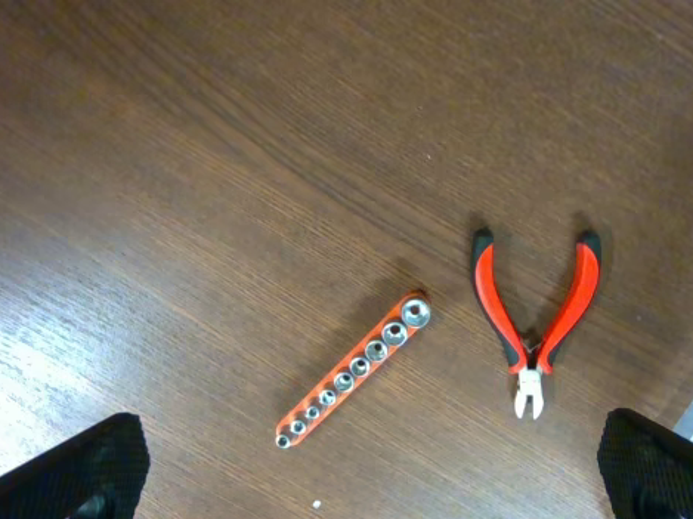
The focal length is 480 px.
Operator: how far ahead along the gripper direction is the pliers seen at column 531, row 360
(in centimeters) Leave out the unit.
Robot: 15.2
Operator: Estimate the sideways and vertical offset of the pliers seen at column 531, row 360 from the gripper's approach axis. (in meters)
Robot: 0.089 right; 0.096 down
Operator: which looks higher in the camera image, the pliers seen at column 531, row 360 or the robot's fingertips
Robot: the pliers seen at column 531, row 360
